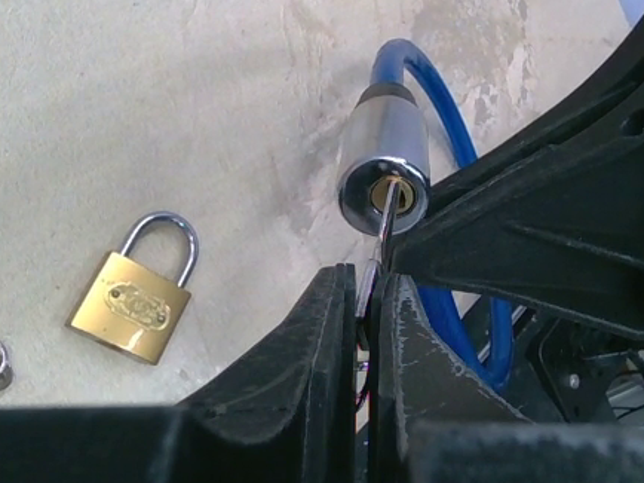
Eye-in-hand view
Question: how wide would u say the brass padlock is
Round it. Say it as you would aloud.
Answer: Three centimetres.

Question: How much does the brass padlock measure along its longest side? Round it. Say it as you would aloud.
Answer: Six centimetres.

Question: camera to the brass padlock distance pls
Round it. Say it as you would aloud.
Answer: Twenty-four centimetres.

